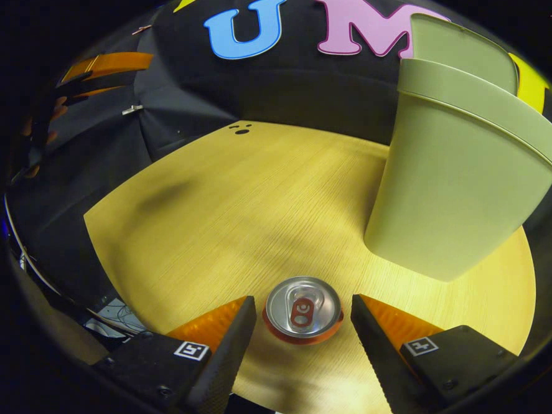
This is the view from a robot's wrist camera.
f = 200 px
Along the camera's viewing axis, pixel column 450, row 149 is one hundred five millimetres out.
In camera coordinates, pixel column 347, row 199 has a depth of three hundred forty-four millimetres.
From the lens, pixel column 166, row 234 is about three hundred sixteen millimetres away.
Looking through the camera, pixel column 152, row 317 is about one hundred ninety-five millimetres away.
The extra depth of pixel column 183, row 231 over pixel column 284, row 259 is fifty-eight millimetres.
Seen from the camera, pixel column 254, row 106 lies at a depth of six hundred eighty millimetres.
